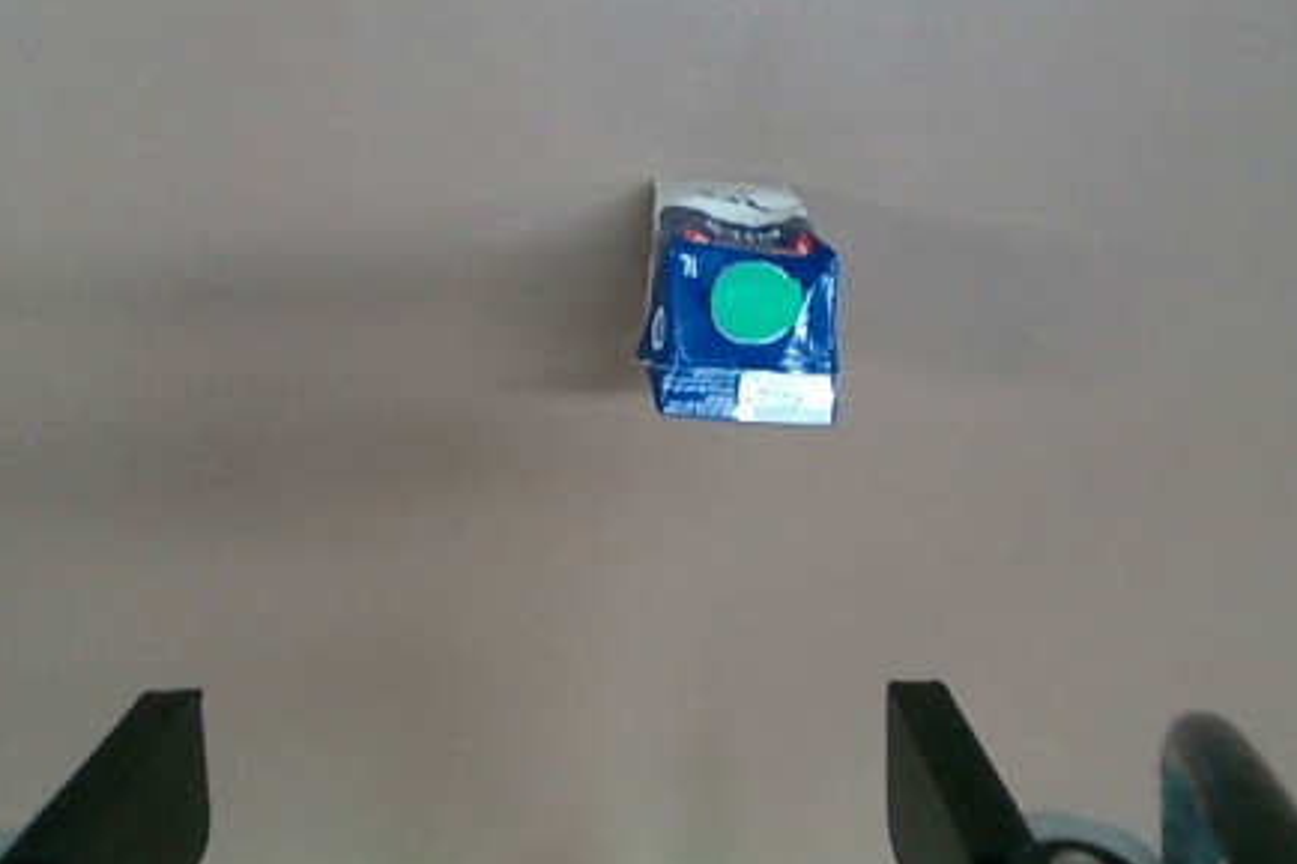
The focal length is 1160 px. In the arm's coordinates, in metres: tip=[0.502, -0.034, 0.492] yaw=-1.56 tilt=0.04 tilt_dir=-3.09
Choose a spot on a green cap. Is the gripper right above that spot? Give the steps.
Green cap: at (751, 300)
Spot straight below the gripper: (593, 250)
Error right in the image ~ 0.065 m
Error up in the image ~ 0.005 m (as if seen from straight overhead; perspective puts the point's pixel below the landing spot)
Image right, in the arm's axes = (cos(yaw), sin(yaw)) = (cos(-1.56), sin(-1.56)) = (0.011, -1.000)
Image up, in the arm's axes = (-sin(yaw), cos(yaw)) = (1.000, 0.011)
Move = error right * image right + error up * image up = 0.065 * (0.011, -1.000) + 0.005 * (1.000, 0.011) = (0.006, -0.065) m
New position = tip + move = (0.502, -0.034) + (0.006, -0.065) = (0.508, -0.099) m
Distance to move = sqrt(0.006**2 + (-0.065)**2) = 0.065 m
Lined up (within 0.02 m)? 0.065 >= 0.02, so no
